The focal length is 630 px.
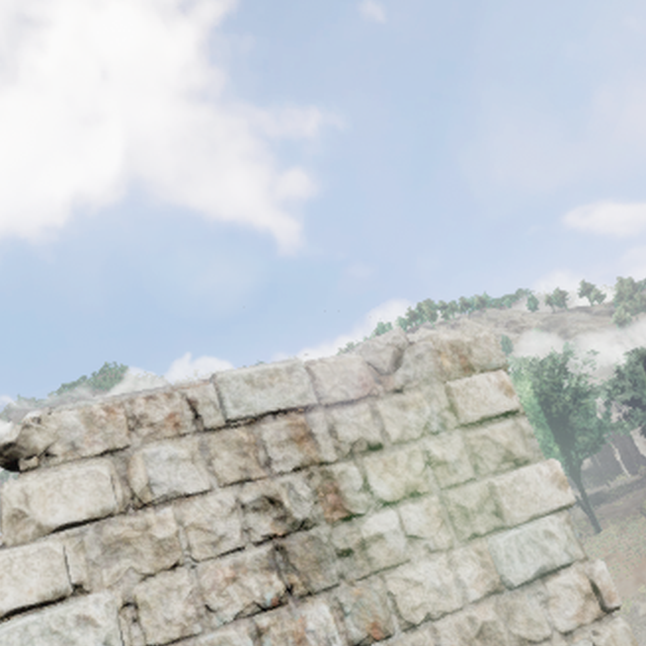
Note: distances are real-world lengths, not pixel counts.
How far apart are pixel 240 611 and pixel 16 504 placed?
5.14 feet

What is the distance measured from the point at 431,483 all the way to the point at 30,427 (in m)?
2.99

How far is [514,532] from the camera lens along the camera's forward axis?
5061 millimetres

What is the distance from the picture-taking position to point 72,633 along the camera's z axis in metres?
3.56

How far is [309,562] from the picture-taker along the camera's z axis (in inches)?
172

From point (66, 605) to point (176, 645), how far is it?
2.36 ft

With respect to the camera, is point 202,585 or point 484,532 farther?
point 484,532

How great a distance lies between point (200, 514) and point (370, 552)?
1.27 m

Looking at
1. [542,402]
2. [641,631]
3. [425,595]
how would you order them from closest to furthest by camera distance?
[425,595] → [641,631] → [542,402]

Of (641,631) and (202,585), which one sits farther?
(641,631)

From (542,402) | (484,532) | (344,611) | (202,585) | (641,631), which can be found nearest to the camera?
(202,585)

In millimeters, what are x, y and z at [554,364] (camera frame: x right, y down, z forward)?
(15267, 3030, 43624)

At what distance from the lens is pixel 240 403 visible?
4.62 m

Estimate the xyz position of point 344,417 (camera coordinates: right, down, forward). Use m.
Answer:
(0.15, 0.77, 4.96)

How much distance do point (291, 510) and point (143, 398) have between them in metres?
1.32

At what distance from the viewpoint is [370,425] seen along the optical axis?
5.01 meters

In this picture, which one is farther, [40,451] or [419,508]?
[419,508]

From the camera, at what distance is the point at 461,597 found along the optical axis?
4702 mm

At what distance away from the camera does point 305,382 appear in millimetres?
4916

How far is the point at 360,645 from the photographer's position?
4262mm

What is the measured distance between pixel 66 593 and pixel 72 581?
81 millimetres

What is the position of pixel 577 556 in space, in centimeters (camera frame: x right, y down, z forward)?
(203, 191, 526)

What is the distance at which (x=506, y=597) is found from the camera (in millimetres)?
4848
